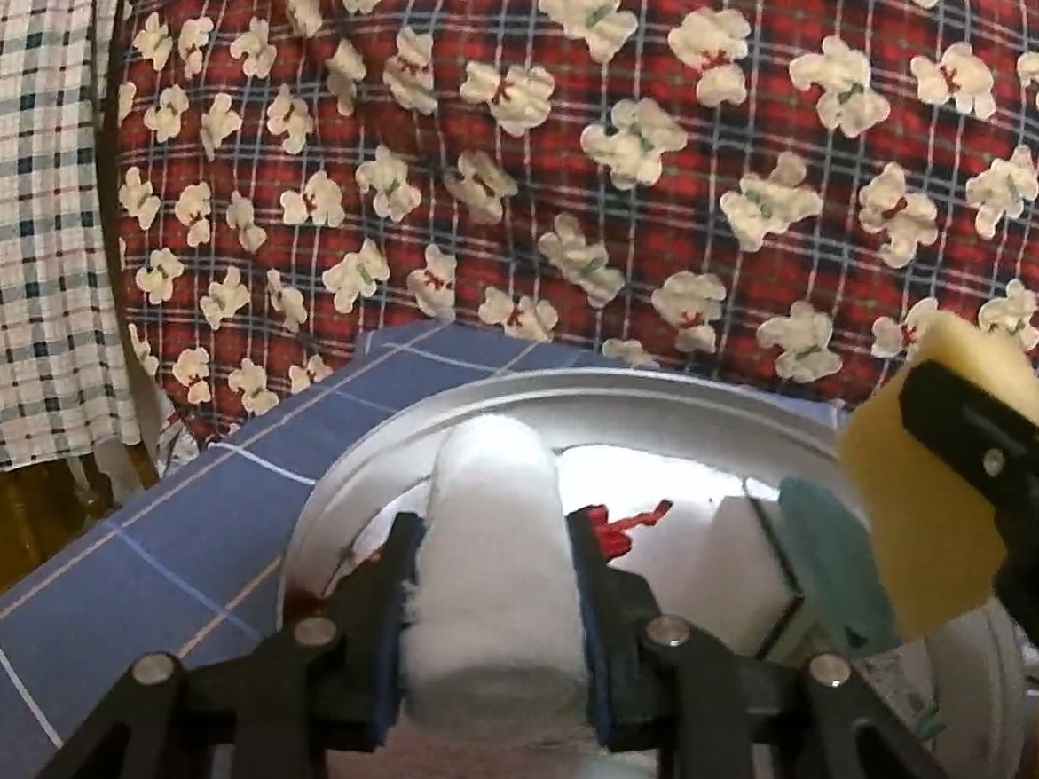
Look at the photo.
From the lens, the white soft roll located at x=494, y=640 is about 7.7 cm away.
Edge to edge, the white soft roll located at x=494, y=640 spans 2.8 cm.
The real-world distance between the blue checked cloth located at x=178, y=571 and the white soft roll located at x=494, y=640 is approximately 20.0 cm.
